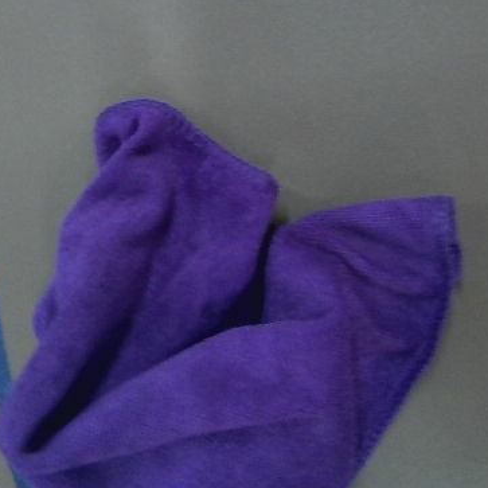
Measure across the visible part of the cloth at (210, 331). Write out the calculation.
Physical size ~ 13.7 cm
Edge pixels: (53, 279), (404, 396)
Size in the image = sqrt((404 - 53)**2 + (396 - 279)**2) = 370 px
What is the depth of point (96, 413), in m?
0.192
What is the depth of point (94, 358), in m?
0.211
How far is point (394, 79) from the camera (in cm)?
23.5
